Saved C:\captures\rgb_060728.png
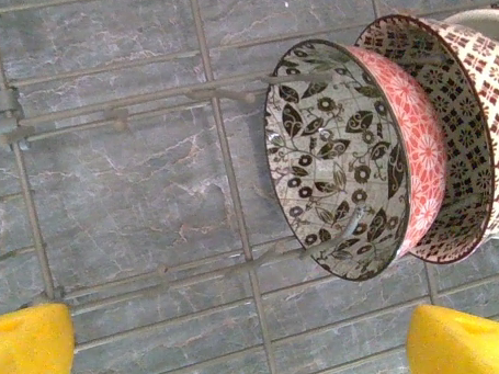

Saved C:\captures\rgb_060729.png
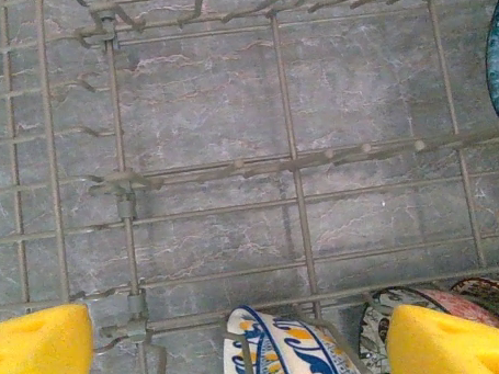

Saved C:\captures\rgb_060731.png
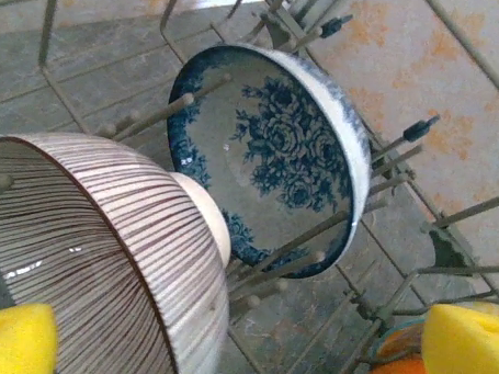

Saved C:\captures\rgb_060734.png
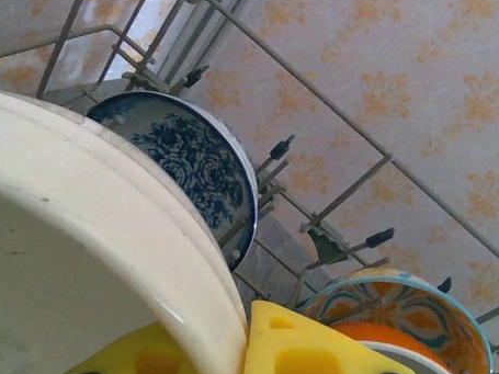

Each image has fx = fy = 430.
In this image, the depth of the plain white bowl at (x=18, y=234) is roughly 9.9 centimeters.
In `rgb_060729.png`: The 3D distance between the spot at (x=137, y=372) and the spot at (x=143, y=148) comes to 15.2 centimeters.
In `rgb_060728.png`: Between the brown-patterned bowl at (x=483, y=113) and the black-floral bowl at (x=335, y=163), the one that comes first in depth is the brown-patterned bowl.
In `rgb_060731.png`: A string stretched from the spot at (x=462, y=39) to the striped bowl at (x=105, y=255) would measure 21.4 centimeters.
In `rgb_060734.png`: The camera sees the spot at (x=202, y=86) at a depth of 52.4 centimeters.
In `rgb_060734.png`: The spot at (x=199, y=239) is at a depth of 7.2 centimeters.
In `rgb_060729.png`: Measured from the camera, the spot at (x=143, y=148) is 30.3 centimeters away.
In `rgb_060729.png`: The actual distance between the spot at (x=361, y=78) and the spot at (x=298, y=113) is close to 5.5 centimeters.
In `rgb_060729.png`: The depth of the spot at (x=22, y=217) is 29.4 centimeters.
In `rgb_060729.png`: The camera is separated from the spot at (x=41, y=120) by 30.0 centimeters.
